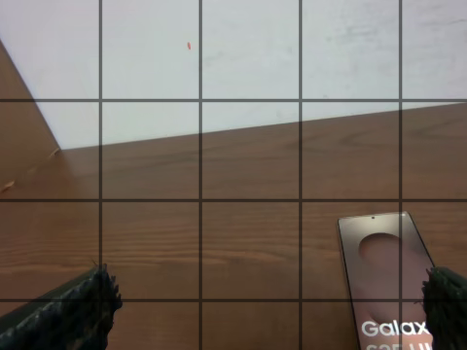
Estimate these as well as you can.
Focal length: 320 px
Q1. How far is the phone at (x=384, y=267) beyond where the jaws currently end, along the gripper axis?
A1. ~15.2 cm

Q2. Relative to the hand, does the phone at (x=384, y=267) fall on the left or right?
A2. right

